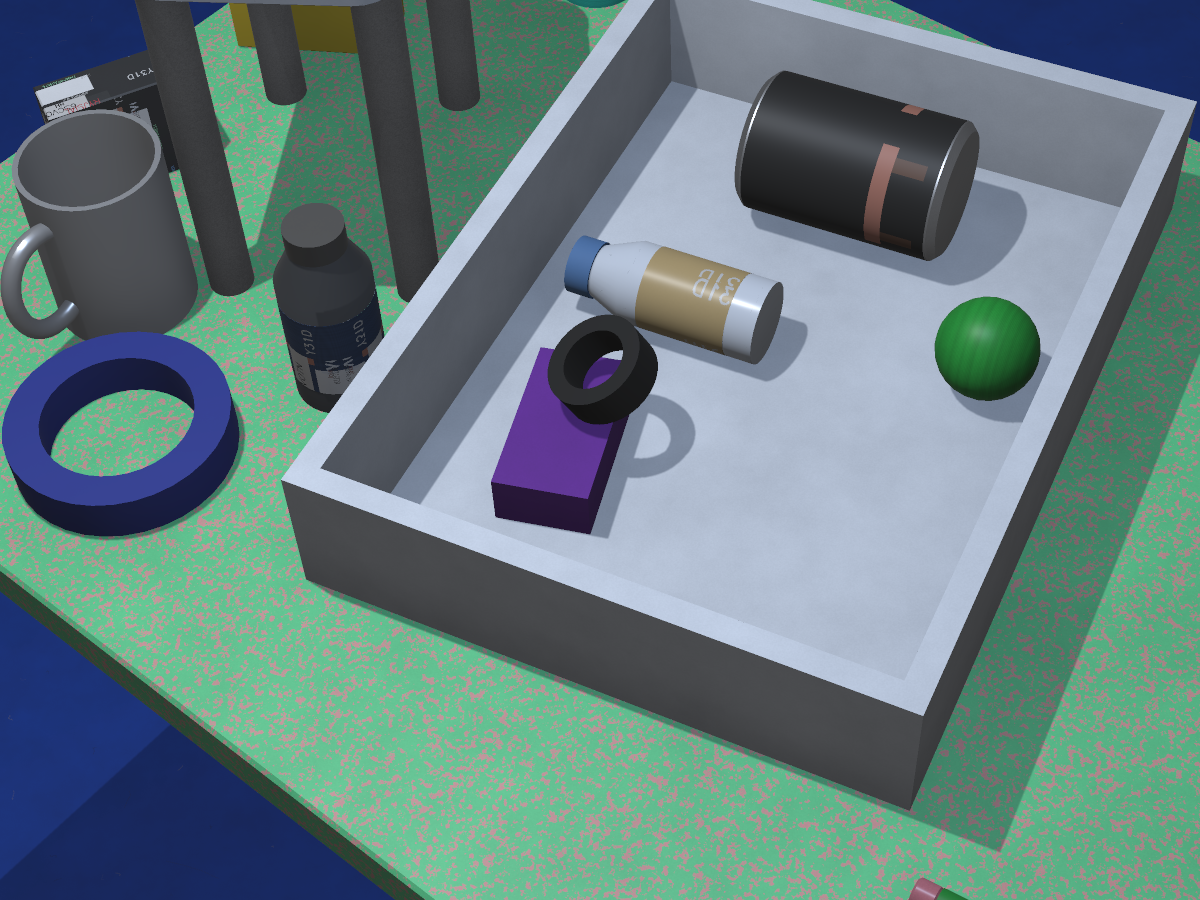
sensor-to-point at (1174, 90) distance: 2297mm
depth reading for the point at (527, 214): 1061mm
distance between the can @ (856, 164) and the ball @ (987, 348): 124mm
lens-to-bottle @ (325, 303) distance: 992mm
